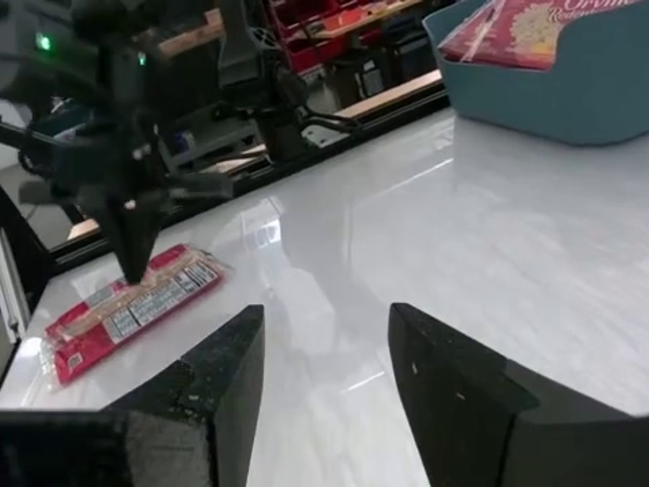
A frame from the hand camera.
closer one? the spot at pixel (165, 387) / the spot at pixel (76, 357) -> The spot at pixel (165, 387)
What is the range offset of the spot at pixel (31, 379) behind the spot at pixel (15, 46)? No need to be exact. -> 8 cm
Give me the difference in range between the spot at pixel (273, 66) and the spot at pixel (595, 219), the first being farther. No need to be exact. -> 18 cm
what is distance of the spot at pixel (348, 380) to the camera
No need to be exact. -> 27 cm
